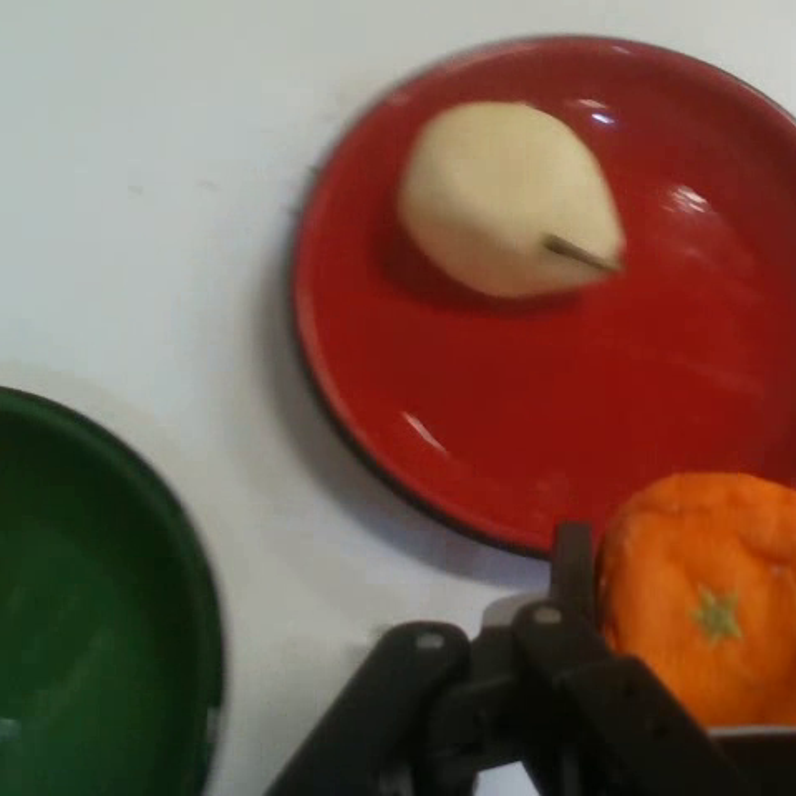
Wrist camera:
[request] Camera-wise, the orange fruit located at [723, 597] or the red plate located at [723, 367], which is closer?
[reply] The orange fruit
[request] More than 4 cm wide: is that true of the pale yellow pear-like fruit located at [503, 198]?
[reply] Yes
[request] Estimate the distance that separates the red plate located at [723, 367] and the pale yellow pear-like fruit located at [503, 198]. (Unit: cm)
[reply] About 12.1 cm
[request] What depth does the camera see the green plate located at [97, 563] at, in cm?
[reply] About 35.8 cm
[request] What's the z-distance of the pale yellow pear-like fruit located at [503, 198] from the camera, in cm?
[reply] About 37.8 cm
